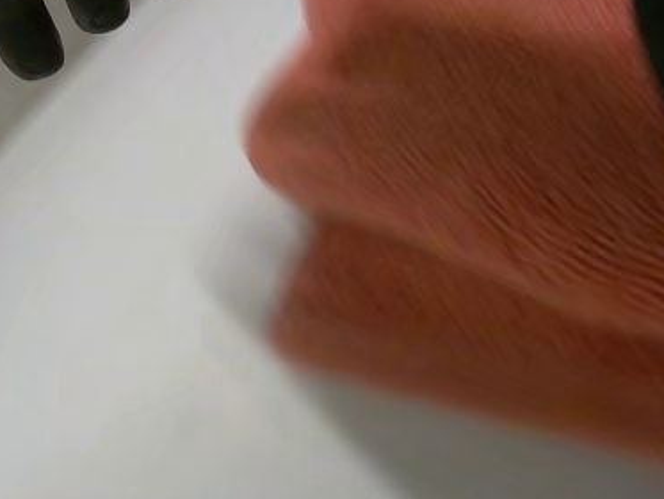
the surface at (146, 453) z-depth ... 9.4in.
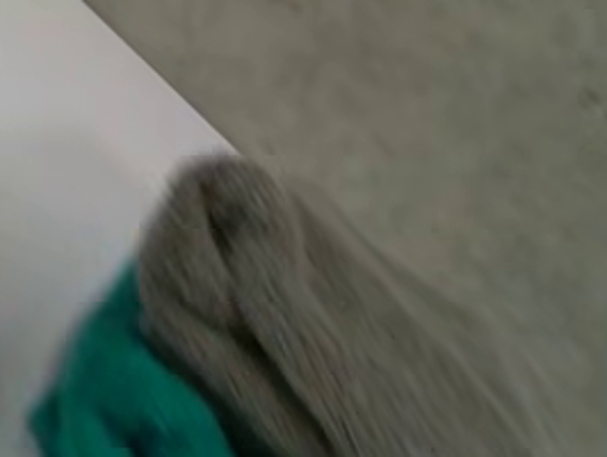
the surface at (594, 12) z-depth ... 25.3in.
